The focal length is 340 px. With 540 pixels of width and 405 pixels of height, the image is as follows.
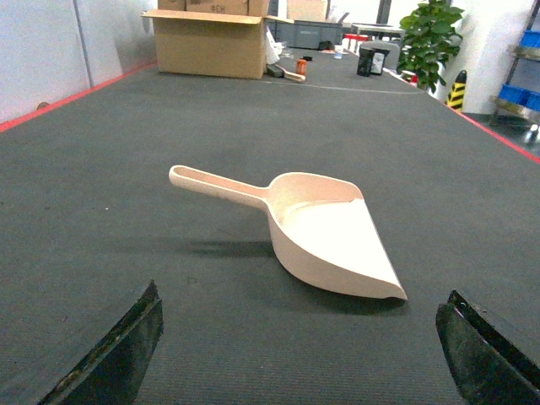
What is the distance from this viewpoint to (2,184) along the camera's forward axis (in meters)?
0.57

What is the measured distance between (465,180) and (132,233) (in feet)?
2.07

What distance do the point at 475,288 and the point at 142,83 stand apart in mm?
1446

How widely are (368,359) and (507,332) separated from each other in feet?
0.88

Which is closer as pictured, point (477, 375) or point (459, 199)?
point (477, 375)

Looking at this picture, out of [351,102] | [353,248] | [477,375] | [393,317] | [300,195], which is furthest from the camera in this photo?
[351,102]

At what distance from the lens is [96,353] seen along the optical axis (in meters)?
0.07

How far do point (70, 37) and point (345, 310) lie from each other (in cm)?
119.6

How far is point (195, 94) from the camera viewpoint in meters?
1.30

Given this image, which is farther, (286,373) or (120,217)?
(120,217)

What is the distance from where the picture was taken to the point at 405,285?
40.4 centimetres

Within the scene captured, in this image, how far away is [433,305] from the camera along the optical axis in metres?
0.38

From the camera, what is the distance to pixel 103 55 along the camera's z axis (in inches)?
49.24

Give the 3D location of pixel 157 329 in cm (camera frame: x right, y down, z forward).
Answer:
(-3.5, 3.5, 9.9)

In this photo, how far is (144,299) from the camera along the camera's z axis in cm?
9.0

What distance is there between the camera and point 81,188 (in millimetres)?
573

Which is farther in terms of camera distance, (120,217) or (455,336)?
(120,217)

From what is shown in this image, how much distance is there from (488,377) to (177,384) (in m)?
0.27

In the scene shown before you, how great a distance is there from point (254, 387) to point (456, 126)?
3.333ft

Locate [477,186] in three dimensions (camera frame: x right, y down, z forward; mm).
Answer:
(393, -47, 659)

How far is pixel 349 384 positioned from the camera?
0.30 metres

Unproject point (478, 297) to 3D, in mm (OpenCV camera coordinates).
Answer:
(235, 101, 392)

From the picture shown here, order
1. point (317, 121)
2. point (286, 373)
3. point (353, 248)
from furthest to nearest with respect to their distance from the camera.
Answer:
point (317, 121), point (353, 248), point (286, 373)
